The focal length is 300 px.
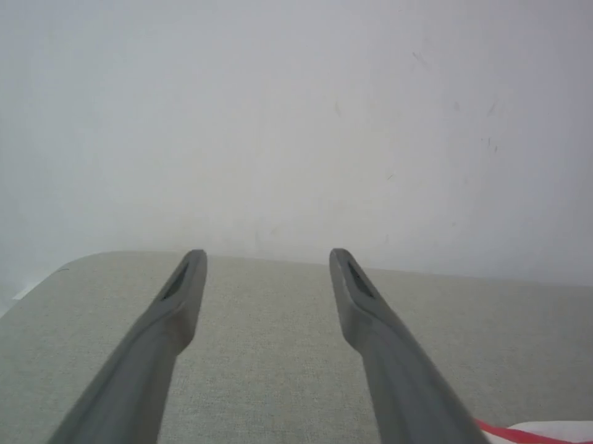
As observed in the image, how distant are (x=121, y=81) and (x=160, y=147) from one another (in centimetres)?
12.2

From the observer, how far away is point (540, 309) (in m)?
0.400

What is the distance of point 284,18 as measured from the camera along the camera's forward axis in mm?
446

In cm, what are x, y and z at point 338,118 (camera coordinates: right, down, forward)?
(7.1, -17.6, 51.8)

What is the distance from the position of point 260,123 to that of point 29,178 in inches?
18.14

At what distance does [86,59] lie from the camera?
45.5 cm

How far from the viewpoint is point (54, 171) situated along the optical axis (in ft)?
1.766

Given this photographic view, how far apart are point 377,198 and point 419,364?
0.549 meters

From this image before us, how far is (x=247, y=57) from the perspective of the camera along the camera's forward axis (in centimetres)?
46.9

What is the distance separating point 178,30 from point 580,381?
0.656 meters

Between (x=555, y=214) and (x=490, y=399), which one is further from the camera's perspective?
(x=555, y=214)

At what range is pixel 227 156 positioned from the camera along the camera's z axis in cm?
54.0

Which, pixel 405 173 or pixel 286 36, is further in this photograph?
pixel 405 173

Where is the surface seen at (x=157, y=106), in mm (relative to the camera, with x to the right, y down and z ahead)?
(-236, -197, 495)

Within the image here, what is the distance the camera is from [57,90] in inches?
18.63

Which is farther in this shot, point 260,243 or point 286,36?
point 260,243

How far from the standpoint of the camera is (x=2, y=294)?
67.0 centimetres
